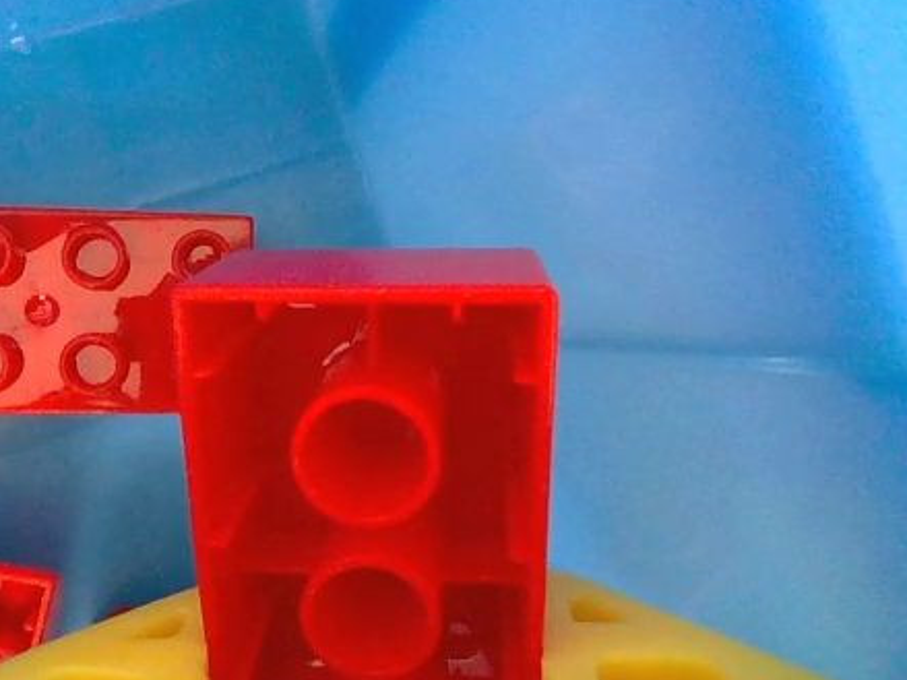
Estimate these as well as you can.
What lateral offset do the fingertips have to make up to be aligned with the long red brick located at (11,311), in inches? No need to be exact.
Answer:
Seen from the wrist camera, the long red brick located at (11,311) is offset from the fingertips by 2in left.
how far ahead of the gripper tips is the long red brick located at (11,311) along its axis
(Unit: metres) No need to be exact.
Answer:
The forward distance from the fingertips along the gripper's axis to the long red brick located at (11,311) is 0.04m.
